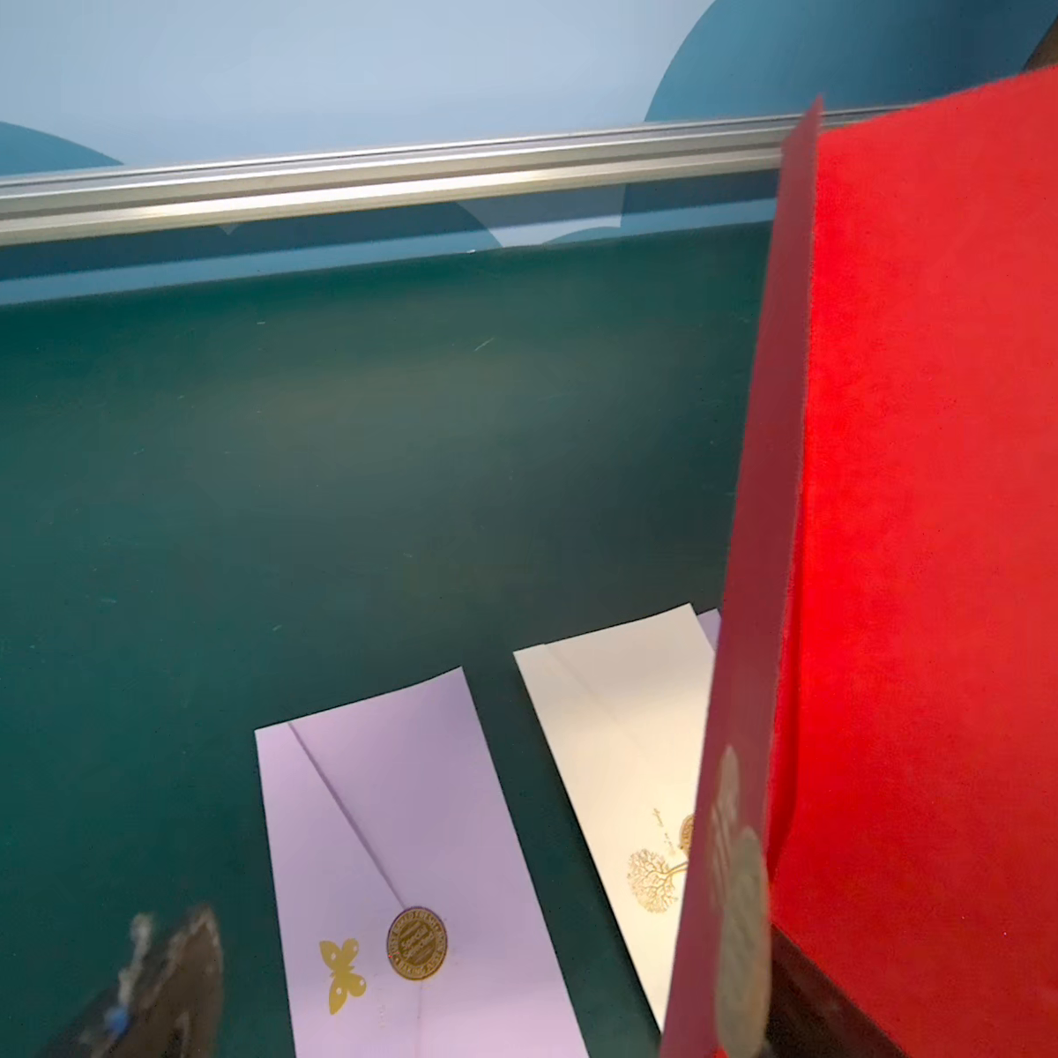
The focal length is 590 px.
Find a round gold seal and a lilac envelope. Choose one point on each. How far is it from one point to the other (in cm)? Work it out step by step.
Round gold seal: pixel (415, 931), depth ~ 25.1 cm
Lilac envelope: pixel (385, 806), depth ~ 27.6 cm
Gap across the image ~ 4.3 cm
Depth gap = 27.6 - 25.1 = 2.5 cm
Straight-line distance = sqrt(gap across the image**2 + depth gap**2) = sqrt(4.3**2 + 2.5**2) = 5.0 cm
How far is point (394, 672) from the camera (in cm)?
31.2
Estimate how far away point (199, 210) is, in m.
0.42
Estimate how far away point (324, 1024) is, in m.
0.23
